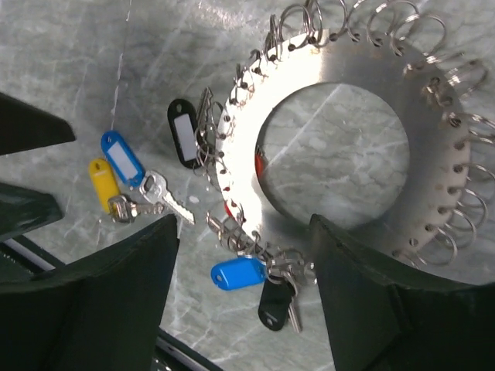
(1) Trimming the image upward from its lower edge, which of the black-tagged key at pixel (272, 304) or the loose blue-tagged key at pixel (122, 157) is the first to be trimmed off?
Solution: The black-tagged key.
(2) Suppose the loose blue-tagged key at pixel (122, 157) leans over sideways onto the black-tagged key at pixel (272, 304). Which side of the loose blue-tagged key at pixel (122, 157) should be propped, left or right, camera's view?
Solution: Right.
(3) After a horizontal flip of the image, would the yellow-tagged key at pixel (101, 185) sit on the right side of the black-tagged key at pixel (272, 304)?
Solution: Yes.
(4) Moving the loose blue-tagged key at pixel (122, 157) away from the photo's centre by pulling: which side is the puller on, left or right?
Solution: Left.
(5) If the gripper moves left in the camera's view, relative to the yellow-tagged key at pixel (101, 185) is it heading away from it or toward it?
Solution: Toward it.
